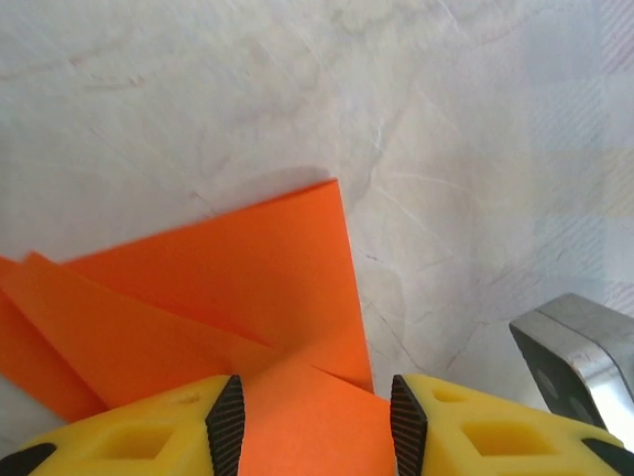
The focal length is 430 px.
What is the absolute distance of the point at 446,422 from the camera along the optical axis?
68 millimetres

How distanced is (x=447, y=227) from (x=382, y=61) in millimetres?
64

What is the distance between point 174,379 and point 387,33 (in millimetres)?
110

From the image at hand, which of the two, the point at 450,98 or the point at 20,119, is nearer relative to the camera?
the point at 20,119

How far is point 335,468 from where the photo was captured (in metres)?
0.124

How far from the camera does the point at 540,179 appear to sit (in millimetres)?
216

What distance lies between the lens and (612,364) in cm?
10.6

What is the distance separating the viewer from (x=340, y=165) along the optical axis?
0.386 ft

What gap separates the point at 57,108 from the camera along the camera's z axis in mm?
71

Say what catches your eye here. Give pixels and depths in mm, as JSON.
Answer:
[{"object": "paper", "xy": [241, 287], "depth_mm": 98}]

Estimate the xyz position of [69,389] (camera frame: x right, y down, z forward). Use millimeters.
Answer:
(-43, 27, 75)

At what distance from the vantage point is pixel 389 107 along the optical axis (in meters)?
0.130

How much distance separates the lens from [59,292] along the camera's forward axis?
0.073 meters

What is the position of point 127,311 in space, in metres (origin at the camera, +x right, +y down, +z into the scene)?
(-0.036, 0.014, 0.081)

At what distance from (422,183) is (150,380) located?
4.01 inches

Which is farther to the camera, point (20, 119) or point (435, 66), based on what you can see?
point (435, 66)

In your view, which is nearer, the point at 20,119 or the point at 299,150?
the point at 20,119
